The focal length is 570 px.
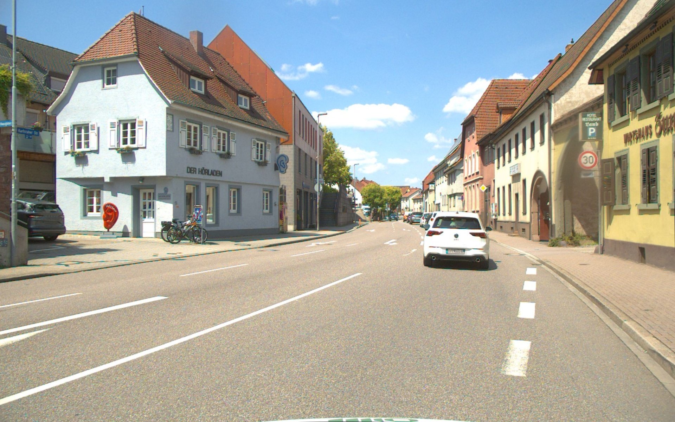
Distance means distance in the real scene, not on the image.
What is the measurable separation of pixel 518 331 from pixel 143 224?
22023mm

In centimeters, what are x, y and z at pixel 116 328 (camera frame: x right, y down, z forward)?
(-291, 149, 730)

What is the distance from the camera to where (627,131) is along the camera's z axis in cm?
1651

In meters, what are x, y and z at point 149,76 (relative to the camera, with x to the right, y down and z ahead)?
(-8.47, -5.47, 24.79)

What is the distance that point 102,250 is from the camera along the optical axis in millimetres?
20795

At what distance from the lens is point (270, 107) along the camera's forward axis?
4163 cm

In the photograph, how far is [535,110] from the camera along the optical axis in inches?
1065

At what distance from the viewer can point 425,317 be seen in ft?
27.0

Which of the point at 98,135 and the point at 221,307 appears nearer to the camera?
the point at 221,307

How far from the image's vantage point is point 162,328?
283 inches

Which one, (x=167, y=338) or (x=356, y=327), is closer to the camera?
(x=167, y=338)

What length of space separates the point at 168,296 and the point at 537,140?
2157 cm

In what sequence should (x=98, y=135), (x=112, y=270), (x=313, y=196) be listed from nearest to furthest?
(x=112, y=270) < (x=98, y=135) < (x=313, y=196)

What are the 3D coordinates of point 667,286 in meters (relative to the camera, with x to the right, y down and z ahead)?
(6.14, 1.43, 10.76)

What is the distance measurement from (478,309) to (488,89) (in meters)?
45.7

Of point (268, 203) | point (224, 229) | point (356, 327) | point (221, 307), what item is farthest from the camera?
point (268, 203)

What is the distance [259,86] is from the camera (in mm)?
41731

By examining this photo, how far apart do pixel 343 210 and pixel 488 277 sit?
53238 millimetres

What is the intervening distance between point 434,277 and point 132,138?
57.6ft

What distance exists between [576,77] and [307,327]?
2056 cm

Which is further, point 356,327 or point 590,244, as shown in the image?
point 590,244

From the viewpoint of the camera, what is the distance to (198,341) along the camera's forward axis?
6629 mm

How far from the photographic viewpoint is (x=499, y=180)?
125 ft
